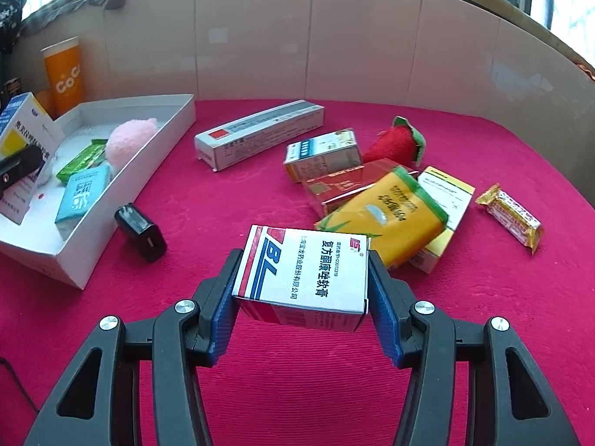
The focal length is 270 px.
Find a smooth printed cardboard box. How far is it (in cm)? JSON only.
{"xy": [306, 270], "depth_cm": 9.4}
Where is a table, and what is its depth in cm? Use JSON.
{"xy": [306, 387], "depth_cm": 11.4}
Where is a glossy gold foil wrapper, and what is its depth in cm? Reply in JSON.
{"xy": [511, 217], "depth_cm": 20.3}
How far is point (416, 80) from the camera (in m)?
0.446
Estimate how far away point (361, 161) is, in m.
0.240
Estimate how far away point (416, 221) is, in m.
0.152
